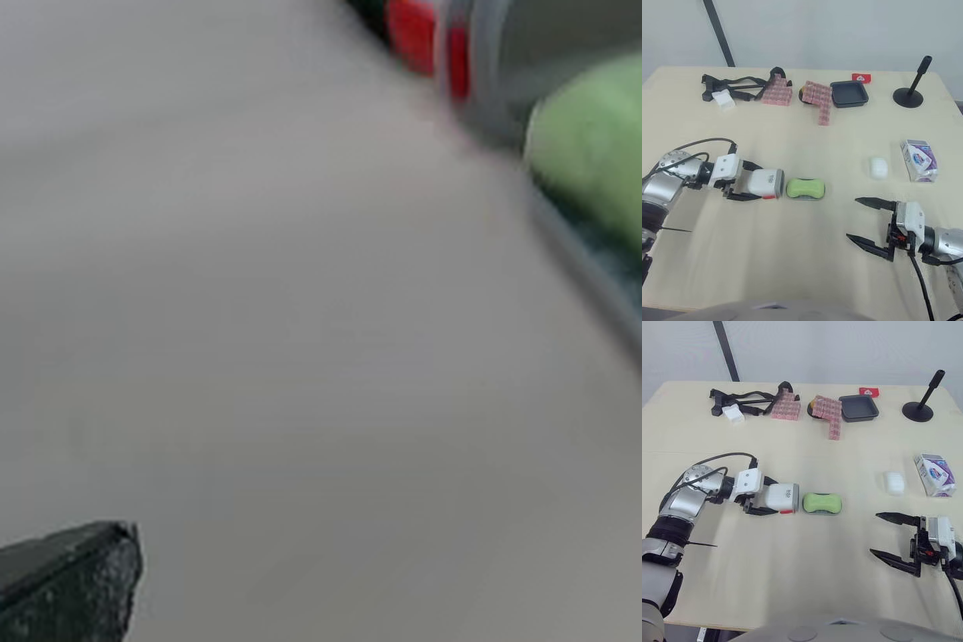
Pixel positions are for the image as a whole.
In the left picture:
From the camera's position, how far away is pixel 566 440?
0.20 m

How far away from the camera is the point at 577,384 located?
0.21 m

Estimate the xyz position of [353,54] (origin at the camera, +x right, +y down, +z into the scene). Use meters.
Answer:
(0.009, -0.067, 0.323)

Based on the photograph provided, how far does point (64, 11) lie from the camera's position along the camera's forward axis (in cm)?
36.4

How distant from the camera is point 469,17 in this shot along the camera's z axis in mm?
267

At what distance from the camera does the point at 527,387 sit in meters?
0.21

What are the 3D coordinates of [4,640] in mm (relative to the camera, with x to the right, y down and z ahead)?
(-19, 20, 75)

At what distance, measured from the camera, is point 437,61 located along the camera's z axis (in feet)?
0.92

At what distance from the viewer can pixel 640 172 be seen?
0.694 ft

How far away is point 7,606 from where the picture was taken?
78 mm
